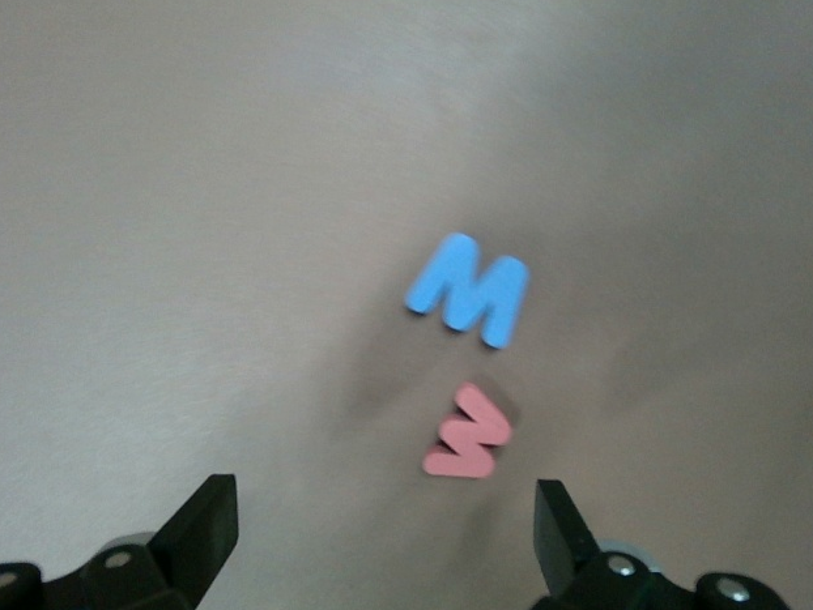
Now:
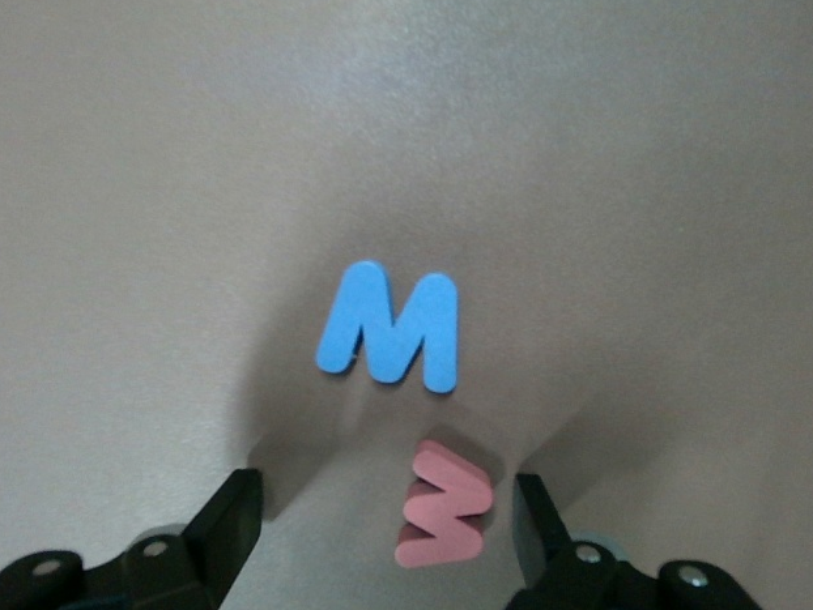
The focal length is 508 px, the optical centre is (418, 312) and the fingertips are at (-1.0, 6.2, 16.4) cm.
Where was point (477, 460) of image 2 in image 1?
[506, 406]
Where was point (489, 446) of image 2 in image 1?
[516, 397]
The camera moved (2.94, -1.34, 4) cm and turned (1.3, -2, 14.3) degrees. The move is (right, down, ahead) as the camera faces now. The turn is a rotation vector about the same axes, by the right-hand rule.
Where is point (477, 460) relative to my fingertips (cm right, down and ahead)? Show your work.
Same point in image 1: (506, 406)
Lens distortion: small
With the camera's turn undone = (506, 406) rotated by (-1.3, 2, -14.3) degrees = (547, 391)
Parallax in x = 547 - 477 = 70 px
Pixels from centre = 547 - 418 = 129 px
Depth = (focal length * move right - pixels from centre * move ahead) / parallax = (508 * 2.94 - 129 * 4) / 70 = (1493.52 - 516) / 70 = 977.52 / 70 = 14.0 cm
Right of the camera = (x - centre x) * depth / focal length = (477 - 418) * 14.0 / 508 = 1.6 cm
Down from the camera = (y - centre y) * depth / focal length = (460 - 312) * 14.0 / 508 = 4.1 cm
From the fingertips = (right, down, depth) - fingertips = (1.6, 4.1, 14.0) - (-1.0, 6.2, 16.4) = (2.6, -2.1, -2.4) cm
Would the fingertips close on that exact spot? no
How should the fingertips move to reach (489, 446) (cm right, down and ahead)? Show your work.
Same point in image 1: (516, 397)
Lens distortion: small
With the camera's turn undone = (516, 397) rotated by (-1.3, 2, -14.3) degrees = (554, 380)
Parallax in y = 380 - 446 = -66 px
Pixels from centre = 380 - 312 = 68 px
Depth = (focal length * move down - pixels from centre * move ahead) / parallax = (508 * (-1.34) - 68 * 4) / (-66) = (-680.72 - 272) / (-66) = -952.72 / (-66) = 14.4 cm
Right of the camera = (x - centre x) * depth / focal length = (489 - 418) * 14.4 / 508 = 2.0 cm
Down from the camera = (y - centre y) * depth / focal length = (446 - 312) * 14.4 / 508 = 3.8 cm
From the fingertips = (right, down, depth) - fingertips = (2.0, 3.8, 14.4) - (-1.0, 6.2, 16.4) = (3.0, -2.4, -2.0) cm
Would the fingertips close on that exact spot? no
